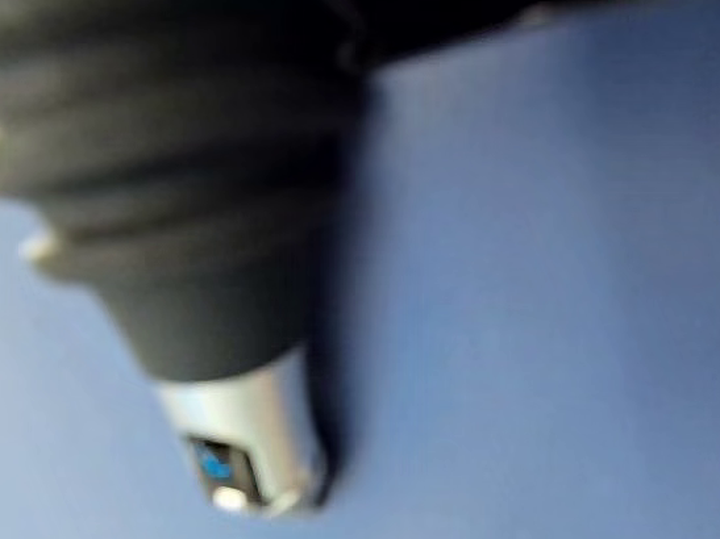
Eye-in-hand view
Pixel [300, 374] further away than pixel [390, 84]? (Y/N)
Y
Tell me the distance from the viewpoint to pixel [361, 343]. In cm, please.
8.4 centimetres
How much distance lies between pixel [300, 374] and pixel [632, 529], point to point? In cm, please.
8.8 centimetres
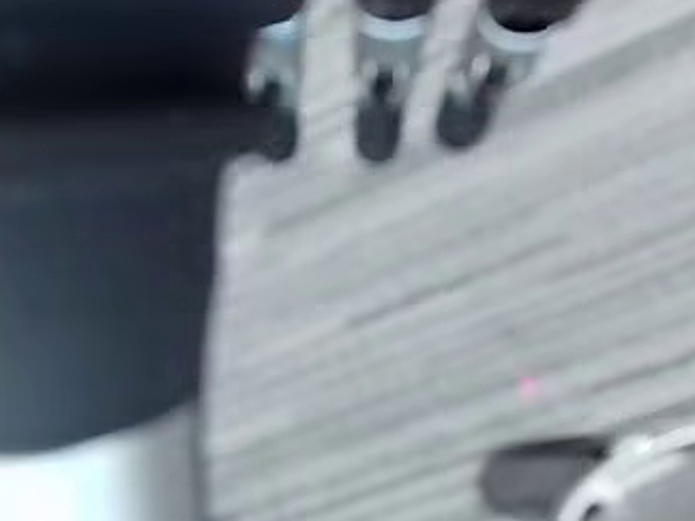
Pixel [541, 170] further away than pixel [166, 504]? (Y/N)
Y
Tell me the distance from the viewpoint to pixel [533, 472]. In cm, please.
52.6 centimetres
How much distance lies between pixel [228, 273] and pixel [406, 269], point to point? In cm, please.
17.9 centimetres
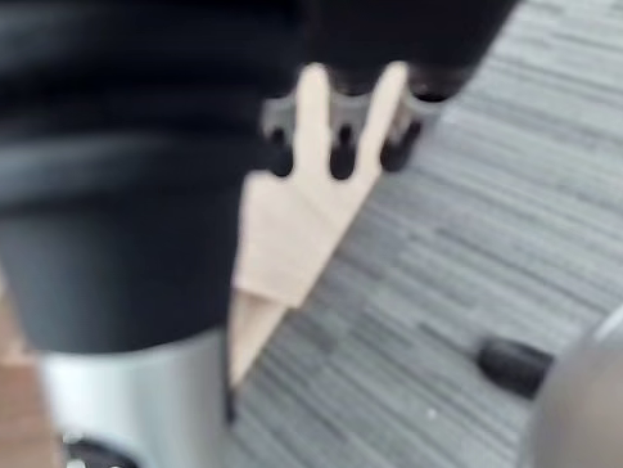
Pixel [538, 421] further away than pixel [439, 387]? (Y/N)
N
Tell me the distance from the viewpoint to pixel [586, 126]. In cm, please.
58.7 centimetres
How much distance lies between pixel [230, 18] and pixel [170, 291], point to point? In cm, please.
3.8 centimetres
